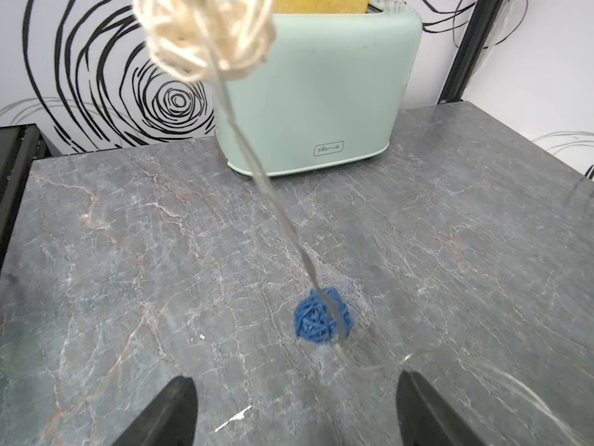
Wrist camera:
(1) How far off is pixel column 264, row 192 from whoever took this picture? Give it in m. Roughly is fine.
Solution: 0.35m.
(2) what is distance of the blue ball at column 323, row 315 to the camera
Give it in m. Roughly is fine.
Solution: 0.26m.
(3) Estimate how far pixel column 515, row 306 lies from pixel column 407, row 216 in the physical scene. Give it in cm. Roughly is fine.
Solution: 13cm.
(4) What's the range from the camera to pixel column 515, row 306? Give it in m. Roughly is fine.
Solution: 0.28m.
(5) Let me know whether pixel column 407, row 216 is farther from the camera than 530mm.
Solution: No.
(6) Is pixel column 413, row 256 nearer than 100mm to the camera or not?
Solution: No.
